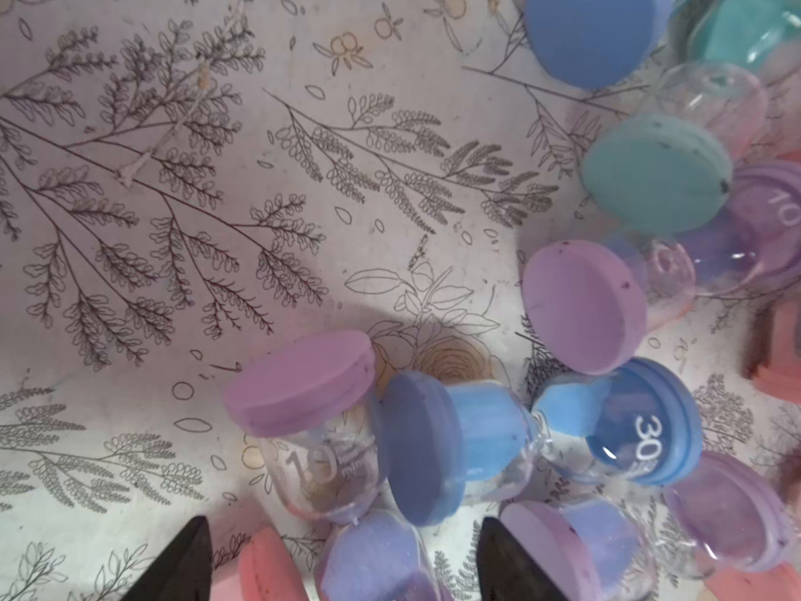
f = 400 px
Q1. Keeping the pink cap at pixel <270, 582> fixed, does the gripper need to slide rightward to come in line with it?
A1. No.

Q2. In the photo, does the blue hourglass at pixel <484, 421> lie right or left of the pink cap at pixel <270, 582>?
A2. right

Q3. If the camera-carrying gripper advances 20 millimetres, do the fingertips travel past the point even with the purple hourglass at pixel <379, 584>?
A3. Yes.

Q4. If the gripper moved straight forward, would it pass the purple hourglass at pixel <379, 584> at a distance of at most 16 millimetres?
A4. No.

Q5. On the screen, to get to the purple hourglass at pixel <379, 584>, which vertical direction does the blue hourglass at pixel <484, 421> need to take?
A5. down

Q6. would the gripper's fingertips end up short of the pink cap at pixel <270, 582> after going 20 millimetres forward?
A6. No.

